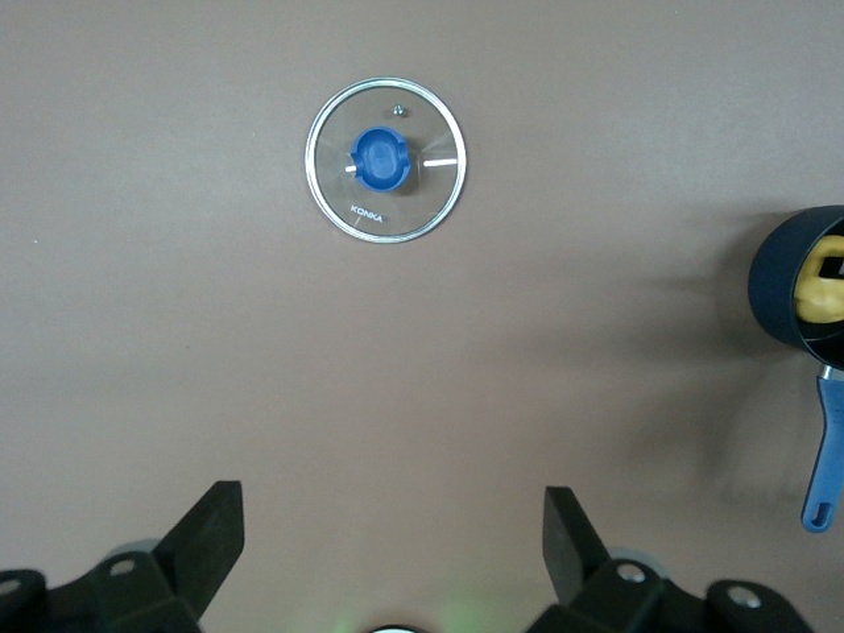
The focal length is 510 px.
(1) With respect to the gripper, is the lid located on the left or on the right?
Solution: left
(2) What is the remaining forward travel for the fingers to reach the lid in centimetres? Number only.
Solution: 35.8
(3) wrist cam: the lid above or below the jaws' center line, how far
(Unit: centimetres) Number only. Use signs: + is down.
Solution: -18.9
